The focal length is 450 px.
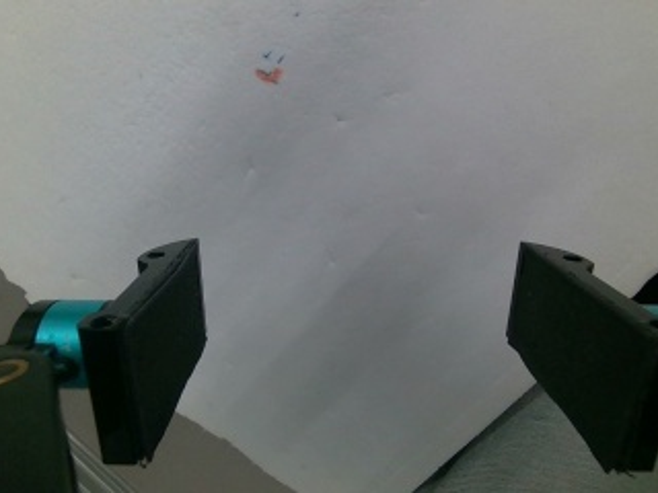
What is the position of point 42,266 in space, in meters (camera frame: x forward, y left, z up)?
(0.187, 0.124, -0.008)

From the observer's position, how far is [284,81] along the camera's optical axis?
0.16 metres

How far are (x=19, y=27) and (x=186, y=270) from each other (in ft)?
0.48

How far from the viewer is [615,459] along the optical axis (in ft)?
0.24

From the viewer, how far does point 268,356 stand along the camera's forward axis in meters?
0.19

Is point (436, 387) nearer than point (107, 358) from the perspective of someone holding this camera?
No

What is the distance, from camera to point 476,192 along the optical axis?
6.66 inches

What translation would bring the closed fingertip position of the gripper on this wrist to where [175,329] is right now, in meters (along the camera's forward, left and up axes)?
(-0.026, 0.036, -0.009)

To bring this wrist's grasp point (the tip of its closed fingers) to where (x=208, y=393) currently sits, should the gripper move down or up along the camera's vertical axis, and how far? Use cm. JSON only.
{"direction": "down", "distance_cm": 5.8}

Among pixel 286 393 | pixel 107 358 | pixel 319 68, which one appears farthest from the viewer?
pixel 286 393

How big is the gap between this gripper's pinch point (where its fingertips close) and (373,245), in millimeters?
64

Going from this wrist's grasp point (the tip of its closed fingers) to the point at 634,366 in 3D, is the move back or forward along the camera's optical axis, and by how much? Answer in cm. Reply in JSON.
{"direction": "back", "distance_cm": 4.2}

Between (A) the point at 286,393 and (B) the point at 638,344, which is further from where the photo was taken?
(A) the point at 286,393

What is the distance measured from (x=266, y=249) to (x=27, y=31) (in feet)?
0.41

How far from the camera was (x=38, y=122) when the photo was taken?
0.17 m

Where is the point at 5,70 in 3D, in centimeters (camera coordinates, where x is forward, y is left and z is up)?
(17.1, 12.8, 7.0)

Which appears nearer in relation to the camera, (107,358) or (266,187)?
(107,358)

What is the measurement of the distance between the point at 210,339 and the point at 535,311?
0.439 feet

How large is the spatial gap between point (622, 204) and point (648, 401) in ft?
0.40

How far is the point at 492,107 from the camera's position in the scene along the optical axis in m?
0.16

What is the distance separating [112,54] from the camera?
16.6cm

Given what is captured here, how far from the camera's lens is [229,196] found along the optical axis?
176 millimetres

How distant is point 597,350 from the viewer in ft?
0.26

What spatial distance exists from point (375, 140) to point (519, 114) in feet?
0.17

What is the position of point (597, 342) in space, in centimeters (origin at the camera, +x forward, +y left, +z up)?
(8.0, -4.7, -1.7)

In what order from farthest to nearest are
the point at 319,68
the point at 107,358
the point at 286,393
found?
1. the point at 286,393
2. the point at 319,68
3. the point at 107,358
